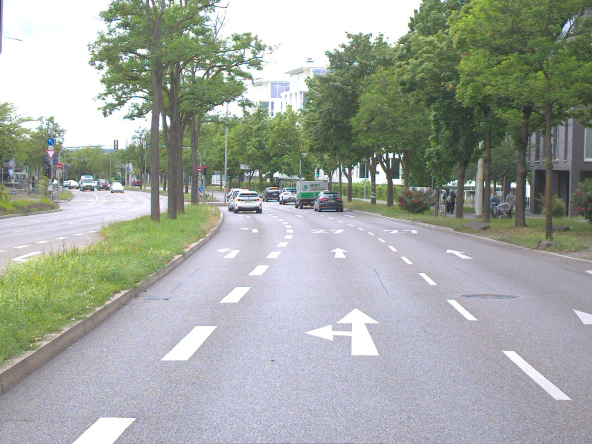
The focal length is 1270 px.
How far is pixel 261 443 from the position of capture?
25.9 feet

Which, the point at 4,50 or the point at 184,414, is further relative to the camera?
the point at 4,50

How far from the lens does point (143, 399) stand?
9.71m

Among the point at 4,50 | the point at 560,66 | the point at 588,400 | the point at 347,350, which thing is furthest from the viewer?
the point at 560,66

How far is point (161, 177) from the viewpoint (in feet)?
148

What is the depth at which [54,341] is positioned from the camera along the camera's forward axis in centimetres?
1193

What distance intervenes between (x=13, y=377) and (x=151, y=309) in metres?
7.23

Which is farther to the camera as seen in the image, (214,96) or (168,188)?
(214,96)

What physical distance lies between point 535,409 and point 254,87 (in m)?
44.8

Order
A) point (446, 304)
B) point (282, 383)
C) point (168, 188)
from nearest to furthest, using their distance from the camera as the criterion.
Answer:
point (282, 383) < point (446, 304) < point (168, 188)

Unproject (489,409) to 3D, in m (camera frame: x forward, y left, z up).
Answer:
(9.13, -1.39, -1.34)

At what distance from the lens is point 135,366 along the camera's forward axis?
37.5 ft

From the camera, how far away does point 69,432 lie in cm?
824

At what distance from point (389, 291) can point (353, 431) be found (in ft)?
39.0

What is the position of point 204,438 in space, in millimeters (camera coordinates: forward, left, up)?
(8084, 586, -1373)

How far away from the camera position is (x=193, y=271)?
24.9m

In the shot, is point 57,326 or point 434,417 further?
point 57,326

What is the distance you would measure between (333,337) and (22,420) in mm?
5518

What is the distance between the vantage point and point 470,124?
194 feet

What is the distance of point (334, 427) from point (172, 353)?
424 cm

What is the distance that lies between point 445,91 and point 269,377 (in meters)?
42.8

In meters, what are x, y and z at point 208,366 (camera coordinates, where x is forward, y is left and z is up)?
(11.31, 0.79, -1.28)

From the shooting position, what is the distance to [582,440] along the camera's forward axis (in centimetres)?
801
